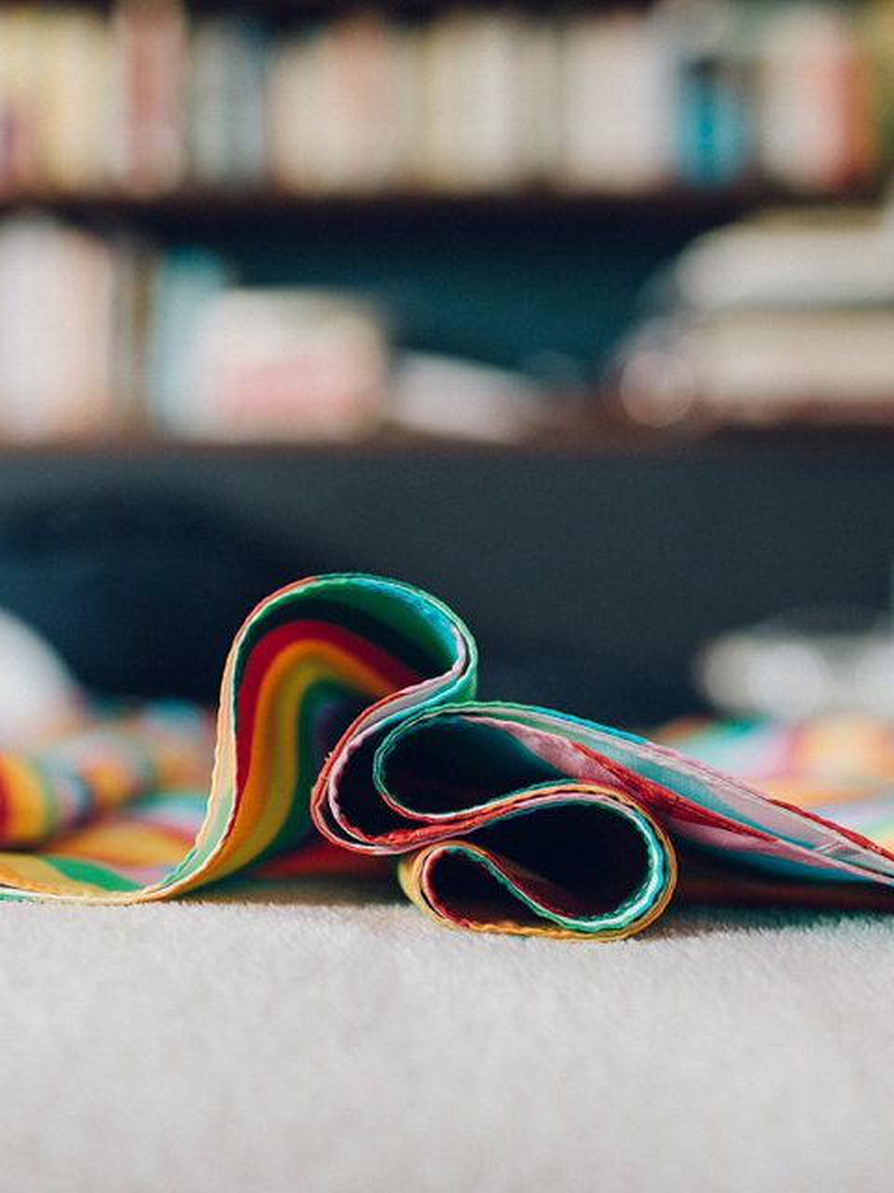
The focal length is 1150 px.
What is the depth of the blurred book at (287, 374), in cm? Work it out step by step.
Opposite edges: (159, 375), (390, 375)
Real size ≈ 34.1 cm
Apparent size = 390 - 159 = 231 px
Depth = focal length * real size / apparent size = 1150 * 34.1 / 231 = 169.8 cm
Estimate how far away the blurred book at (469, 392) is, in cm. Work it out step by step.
Opposite edges: (388, 389), (552, 413)
Real size ≈ 25.2 cm
Apparent size = sqrt((552 - 388)^2 + (413 - 389)^2) = 166 px
Depth = focal length * real size / apparent size = 1150 * 25.2 / 166 = 174.6 cm
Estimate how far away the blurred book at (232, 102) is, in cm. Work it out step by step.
Opposite edges: (227, 18), (225, 185)
Real size ≈ 24.9 cm
Apparent size = sqrt((227 - 225)^2 + (185 - 18)^2) = 167 px
Depth = focal length * real size / apparent size = 1150 * 24.9 / 167 = 171.5 cm
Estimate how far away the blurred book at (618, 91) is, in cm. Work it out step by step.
Opposite edges: (617, 14), (617, 191)
Real size ≈ 26.2 cm
Apparent size = 191 - 14 = 177 px
Depth = focal length * real size / apparent size = 1150 * 26.2 / 177 = 170.2 cm
